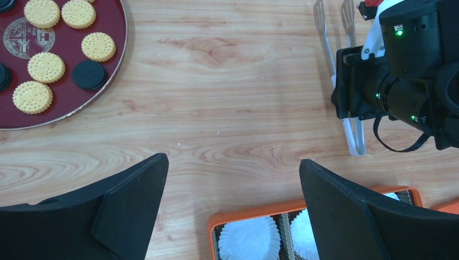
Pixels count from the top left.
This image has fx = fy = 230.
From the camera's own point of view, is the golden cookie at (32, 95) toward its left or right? left
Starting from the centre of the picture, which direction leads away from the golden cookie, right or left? right
